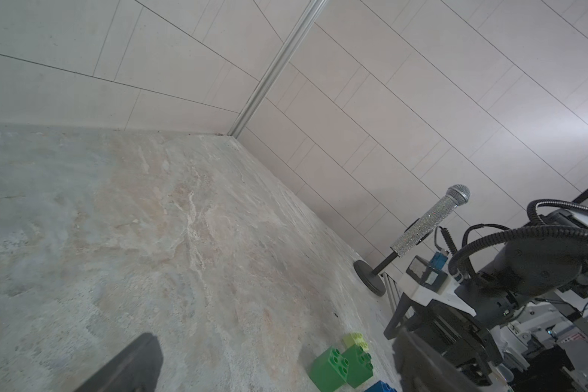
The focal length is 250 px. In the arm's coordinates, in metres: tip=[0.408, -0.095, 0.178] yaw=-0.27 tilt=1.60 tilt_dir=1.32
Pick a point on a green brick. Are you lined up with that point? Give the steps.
Green brick: pixel (328, 371)
Spot straight below the gripper: below the image
Offset right in the image: about 0.186 m
Offset up in the image: about 0.133 m
Image right, in the arm's axes = (cos(yaw), sin(yaw)) = (cos(-0.27), sin(-0.27)) = (0.964, -0.267)
Image up, in the arm's axes = (-sin(yaw), cos(yaw)) = (0.267, 0.964)
Move = offset right * image right + offset up * image up = 0.186 * (0.964, -0.267) + 0.133 * (0.267, 0.964) = (0.215, 0.079) m
Target = tip + move = (0.408, -0.095) + (0.215, 0.079) = (0.623, -0.016) m
Length of the move = sqrt(0.215^2 + 0.079^2) = 0.229 m
Lined up (within 0.02 m)? 0.229 >= 0.02, so no
